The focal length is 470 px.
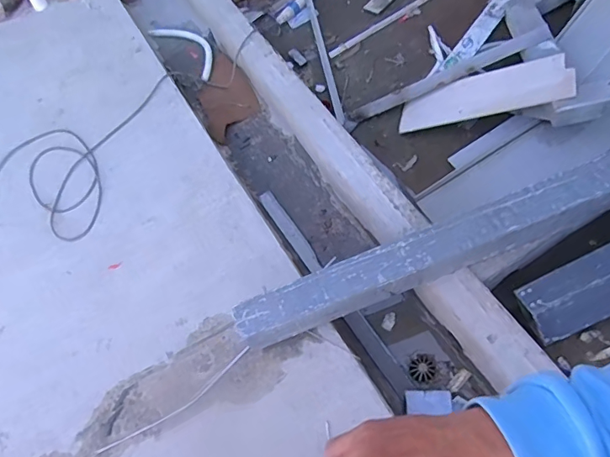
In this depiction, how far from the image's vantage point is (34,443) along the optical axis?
4.786ft

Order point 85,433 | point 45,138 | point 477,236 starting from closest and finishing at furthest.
point 477,236 < point 85,433 < point 45,138

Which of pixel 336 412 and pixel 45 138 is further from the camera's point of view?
pixel 45 138

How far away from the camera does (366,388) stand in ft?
4.431

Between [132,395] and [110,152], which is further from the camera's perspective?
[110,152]

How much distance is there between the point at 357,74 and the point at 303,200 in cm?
59.6

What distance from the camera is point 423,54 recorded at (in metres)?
1.931

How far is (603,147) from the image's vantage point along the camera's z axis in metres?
1.563

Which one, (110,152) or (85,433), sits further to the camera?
(110,152)

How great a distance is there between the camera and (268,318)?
4.173 feet

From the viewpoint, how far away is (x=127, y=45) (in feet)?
6.661

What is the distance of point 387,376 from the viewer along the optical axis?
59.99 inches

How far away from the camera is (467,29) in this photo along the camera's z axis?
1926 mm

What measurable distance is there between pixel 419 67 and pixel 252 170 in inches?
31.16

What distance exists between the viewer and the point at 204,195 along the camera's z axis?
5.609 ft

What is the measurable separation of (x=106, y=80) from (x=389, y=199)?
4.313 feet

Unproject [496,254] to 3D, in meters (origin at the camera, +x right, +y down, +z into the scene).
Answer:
(0.548, 0.076, 1.359)

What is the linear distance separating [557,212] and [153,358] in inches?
49.70

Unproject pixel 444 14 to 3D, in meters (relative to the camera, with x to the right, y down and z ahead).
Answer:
(0.580, -0.890, 1.970)

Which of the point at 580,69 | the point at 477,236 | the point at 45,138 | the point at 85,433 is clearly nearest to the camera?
the point at 477,236

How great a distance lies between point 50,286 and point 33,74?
1.072 m

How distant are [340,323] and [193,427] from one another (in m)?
0.564

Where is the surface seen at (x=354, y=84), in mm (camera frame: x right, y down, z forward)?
(204, -594, 1942)
